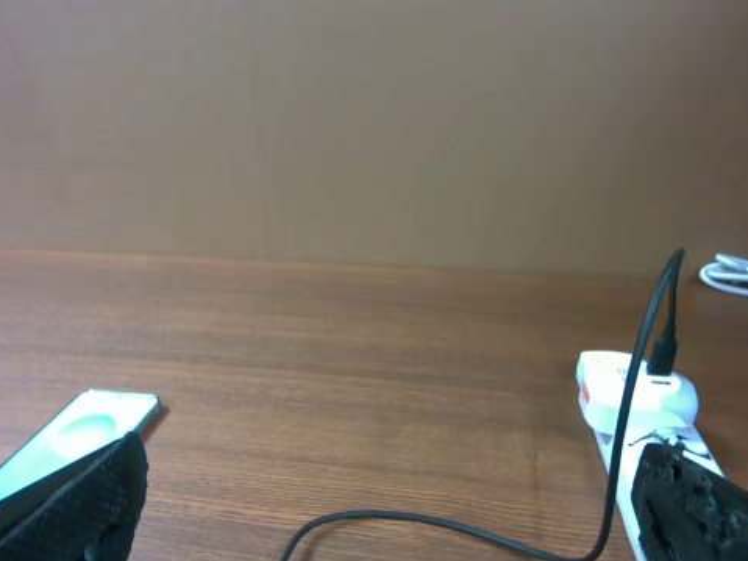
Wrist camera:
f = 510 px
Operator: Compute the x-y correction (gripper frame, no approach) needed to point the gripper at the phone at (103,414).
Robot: It's 21.6 centimeters to the left and 17.6 centimeters down.
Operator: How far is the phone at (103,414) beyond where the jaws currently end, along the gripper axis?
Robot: Close to 22.6 centimeters.
